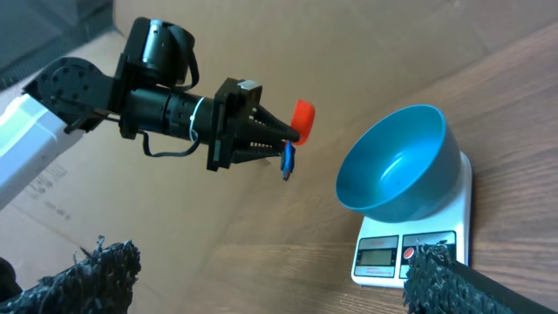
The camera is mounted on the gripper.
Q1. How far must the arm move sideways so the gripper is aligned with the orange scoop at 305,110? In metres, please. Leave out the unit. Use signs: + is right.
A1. 0.036

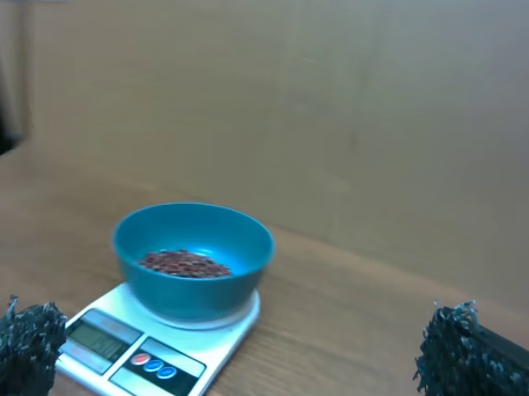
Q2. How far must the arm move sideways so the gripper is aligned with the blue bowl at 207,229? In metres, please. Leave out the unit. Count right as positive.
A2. -0.052

